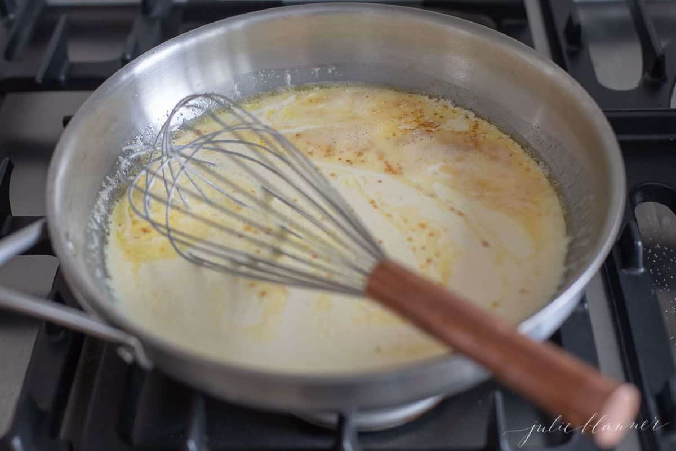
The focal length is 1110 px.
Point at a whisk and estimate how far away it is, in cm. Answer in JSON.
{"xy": [331, 248], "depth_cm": 52.8}
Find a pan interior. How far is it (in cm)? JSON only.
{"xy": [339, 57], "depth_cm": 62.9}
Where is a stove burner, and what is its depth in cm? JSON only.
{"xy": [376, 416], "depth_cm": 48.8}
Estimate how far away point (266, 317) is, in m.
0.522
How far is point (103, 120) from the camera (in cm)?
57.0
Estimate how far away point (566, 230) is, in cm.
55.5
